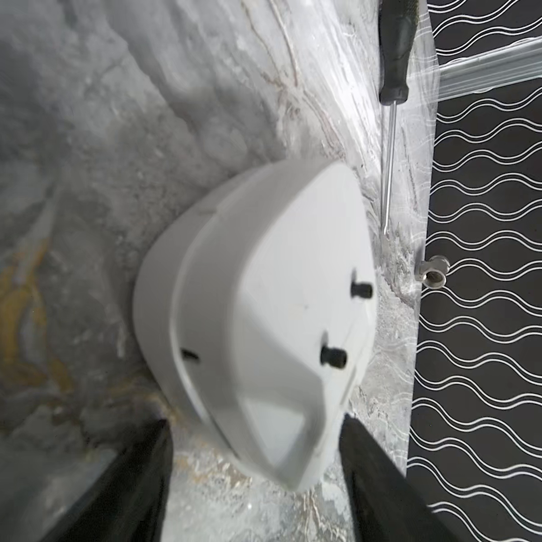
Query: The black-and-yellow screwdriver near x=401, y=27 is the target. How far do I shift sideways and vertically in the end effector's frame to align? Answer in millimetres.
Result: right: 107mm, then up: 137mm
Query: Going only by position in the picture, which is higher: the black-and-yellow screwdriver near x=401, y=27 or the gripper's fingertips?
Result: the black-and-yellow screwdriver near x=401, y=27
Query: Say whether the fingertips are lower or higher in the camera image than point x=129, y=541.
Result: higher
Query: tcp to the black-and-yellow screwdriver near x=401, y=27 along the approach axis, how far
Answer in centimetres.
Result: approx. 22.5cm
